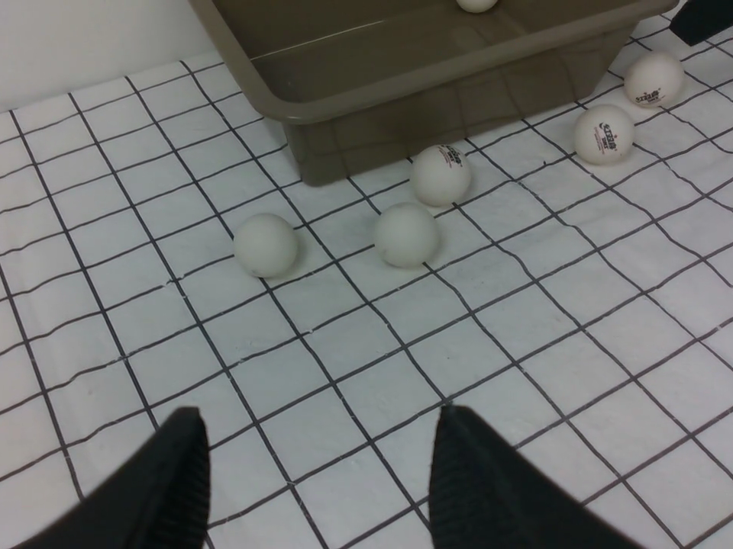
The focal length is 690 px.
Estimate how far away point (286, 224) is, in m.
0.427
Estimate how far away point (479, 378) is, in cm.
38.6
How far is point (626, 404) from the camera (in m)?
0.372
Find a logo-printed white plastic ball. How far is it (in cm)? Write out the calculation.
Pixel: (656, 73)
Edge pixels: (655, 52), (655, 107)
Apparent span = 107 - 52 = 55 px
True span: about 3.9 cm
Distance = focal length * true span / apparent span = 690 * 3.9 / 55 = 48.9 cm
